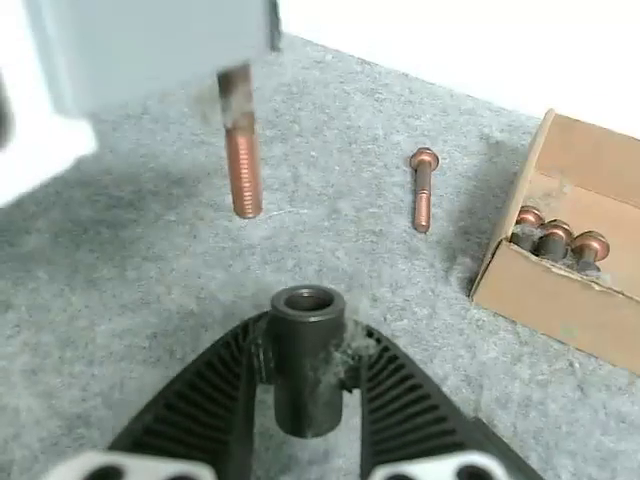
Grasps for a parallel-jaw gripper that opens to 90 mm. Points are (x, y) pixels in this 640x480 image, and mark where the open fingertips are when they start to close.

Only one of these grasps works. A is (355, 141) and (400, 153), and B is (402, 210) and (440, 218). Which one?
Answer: B

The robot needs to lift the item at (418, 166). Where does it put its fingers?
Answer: [[398, 188], [444, 199]]

